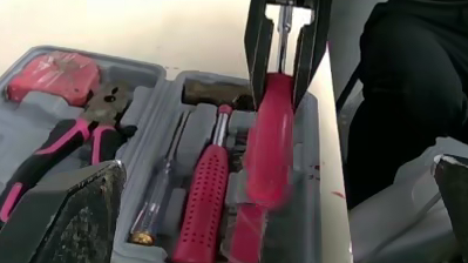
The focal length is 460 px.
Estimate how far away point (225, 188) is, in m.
0.294
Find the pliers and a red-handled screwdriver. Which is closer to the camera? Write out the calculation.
Pliers: pixel (97, 125), depth: about 32.4 cm
Red-handled screwdriver: pixel (198, 236), depth: about 25.4 cm
Compare the depths: 25.4 < 32.4
Answer: red-handled screwdriver
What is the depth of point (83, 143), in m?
0.309
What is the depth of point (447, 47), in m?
0.914
